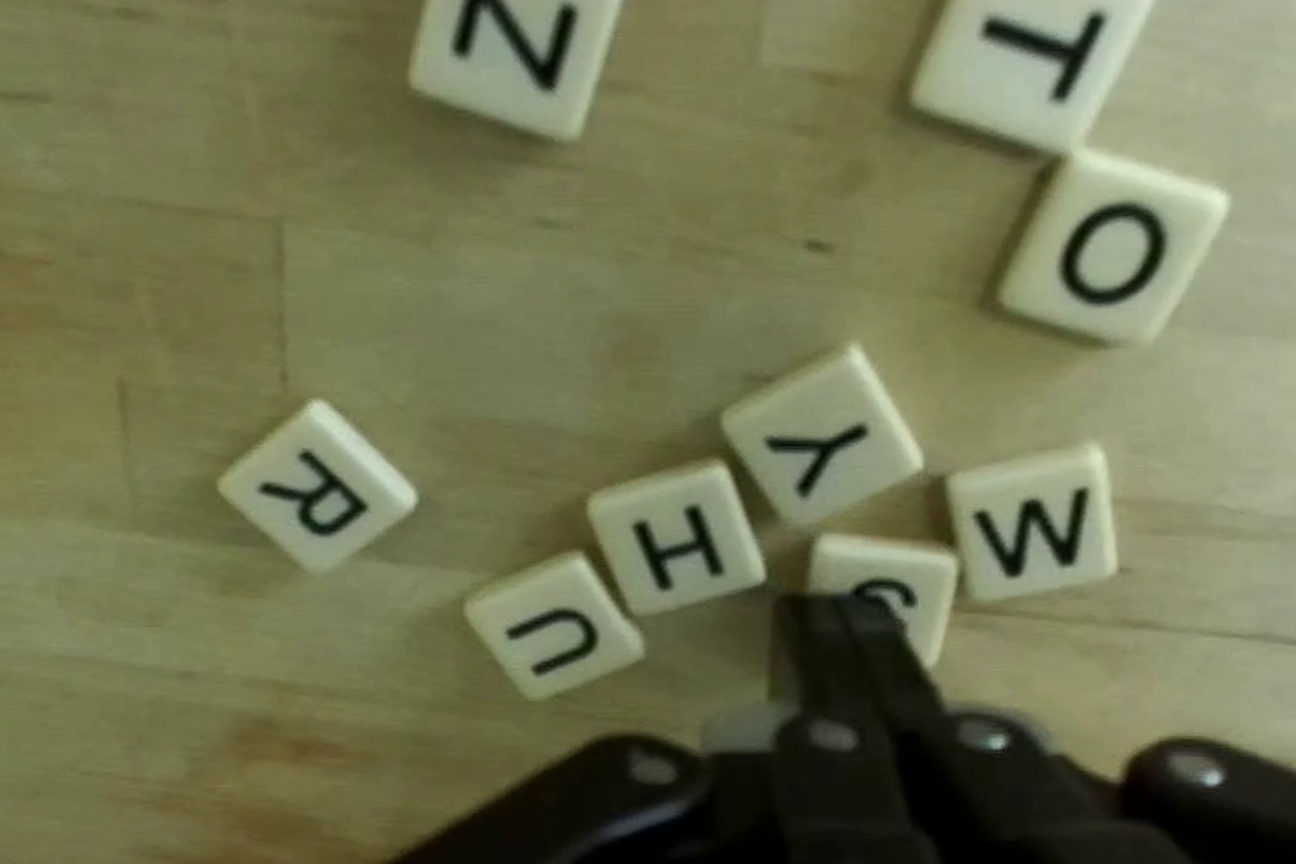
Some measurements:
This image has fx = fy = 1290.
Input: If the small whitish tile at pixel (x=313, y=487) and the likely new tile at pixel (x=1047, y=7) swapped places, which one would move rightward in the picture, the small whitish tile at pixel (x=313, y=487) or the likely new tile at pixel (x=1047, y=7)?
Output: The small whitish tile.
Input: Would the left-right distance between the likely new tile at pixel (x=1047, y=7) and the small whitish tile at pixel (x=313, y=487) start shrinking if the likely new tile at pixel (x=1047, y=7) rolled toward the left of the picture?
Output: Yes.
